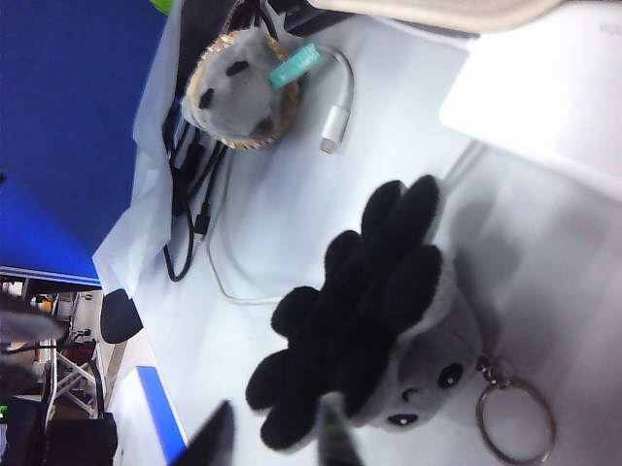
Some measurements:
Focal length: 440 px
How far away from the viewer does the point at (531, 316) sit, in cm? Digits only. 14.0
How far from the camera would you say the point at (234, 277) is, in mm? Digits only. 317
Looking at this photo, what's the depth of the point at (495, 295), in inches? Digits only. 5.9
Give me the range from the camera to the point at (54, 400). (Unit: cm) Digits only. 322.1
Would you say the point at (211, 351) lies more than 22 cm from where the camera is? Yes
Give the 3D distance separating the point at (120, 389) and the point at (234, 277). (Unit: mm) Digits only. 264
